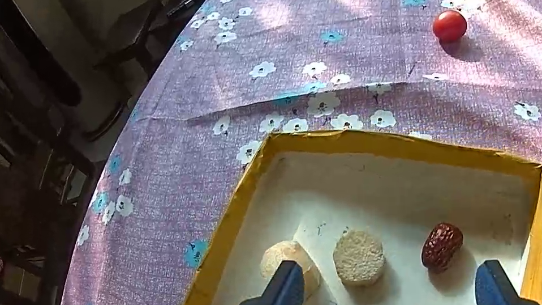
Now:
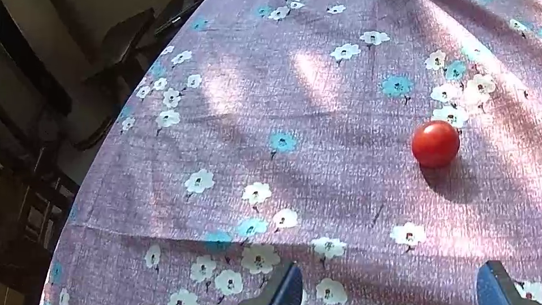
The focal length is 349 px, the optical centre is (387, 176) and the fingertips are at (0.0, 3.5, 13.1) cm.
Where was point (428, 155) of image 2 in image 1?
[446, 29]
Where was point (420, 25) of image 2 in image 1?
out of view
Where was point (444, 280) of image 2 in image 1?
[467, 97]
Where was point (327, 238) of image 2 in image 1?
[376, 83]
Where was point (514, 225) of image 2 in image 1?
[512, 73]
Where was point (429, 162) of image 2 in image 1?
[446, 35]
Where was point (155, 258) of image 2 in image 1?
[224, 126]
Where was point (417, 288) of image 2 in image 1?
[448, 103]
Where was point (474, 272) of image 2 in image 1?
[488, 94]
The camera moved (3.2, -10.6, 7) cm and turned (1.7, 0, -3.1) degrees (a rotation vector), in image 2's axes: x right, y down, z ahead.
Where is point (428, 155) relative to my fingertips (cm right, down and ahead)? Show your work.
Same point in image 1: (446, 29)
Lens distortion: too large to triangulate
Depth: about 22.7 cm
Right of the camera = (x - centre x) * depth / focal length = (428 - 387) * 22.7 / 349 = 2.7 cm
Down from the camera = (y - centre y) * depth / focal length = (155 - 176) * 22.7 / 349 = -1.4 cm
Offset = (right, down, depth) - fingertips = (2.7, -1.4, 22.7) - (0.0, 3.5, 13.1) = (2.7, -4.9, 9.6) cm
Between the fingers? no
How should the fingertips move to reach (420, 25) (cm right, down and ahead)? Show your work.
Same point in image 1: out of view, so can't triangulate
Depth: about 30.2 cm
Right of the camera: about 3.1 cm
Down from the camera: about -14.0 cm
Offset = (right, down, depth) - fingertips = (3.1, -14.0, 30.2) - (0.0, 3.5, 13.1) = (3.1, -17.5, 17.1) cm
Between the fingers? no
